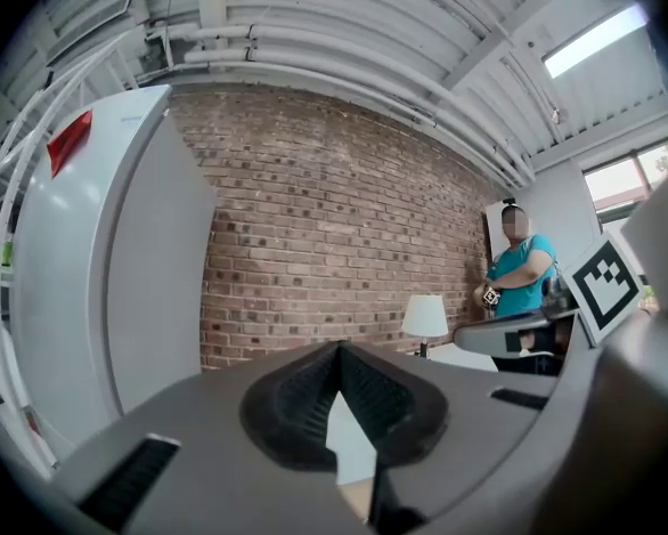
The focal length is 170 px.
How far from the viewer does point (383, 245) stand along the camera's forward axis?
3.169ft

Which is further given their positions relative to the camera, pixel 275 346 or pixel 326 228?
pixel 326 228

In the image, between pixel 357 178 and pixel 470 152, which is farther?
pixel 470 152

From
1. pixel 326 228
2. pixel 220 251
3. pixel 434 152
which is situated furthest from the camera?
pixel 434 152

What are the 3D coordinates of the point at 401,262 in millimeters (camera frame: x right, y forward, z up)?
(409, 994, 26)

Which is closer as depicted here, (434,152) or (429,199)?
(429,199)

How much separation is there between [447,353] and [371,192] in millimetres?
1091

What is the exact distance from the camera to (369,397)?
7.7 cm

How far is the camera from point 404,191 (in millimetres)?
1059

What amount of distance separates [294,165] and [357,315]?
34.85 inches

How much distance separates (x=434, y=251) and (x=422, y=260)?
149 millimetres

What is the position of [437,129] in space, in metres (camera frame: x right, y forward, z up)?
(0.939, 1.144, 1.250)

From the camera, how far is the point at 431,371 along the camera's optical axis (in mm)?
64

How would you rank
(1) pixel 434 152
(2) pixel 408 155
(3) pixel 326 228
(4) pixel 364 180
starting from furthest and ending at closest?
(1) pixel 434 152 > (2) pixel 408 155 > (4) pixel 364 180 > (3) pixel 326 228

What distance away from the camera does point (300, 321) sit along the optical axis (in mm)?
798

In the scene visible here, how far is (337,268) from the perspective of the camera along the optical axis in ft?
2.871

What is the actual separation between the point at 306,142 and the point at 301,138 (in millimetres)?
37

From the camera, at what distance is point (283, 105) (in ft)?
2.826

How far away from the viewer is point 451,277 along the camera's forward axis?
1.123 m

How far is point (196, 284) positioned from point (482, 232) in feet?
7.101

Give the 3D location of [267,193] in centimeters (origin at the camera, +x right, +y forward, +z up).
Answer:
(-34.2, 79.9, 37.6)

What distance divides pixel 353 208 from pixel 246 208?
571 millimetres

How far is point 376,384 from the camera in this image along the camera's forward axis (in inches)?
2.88
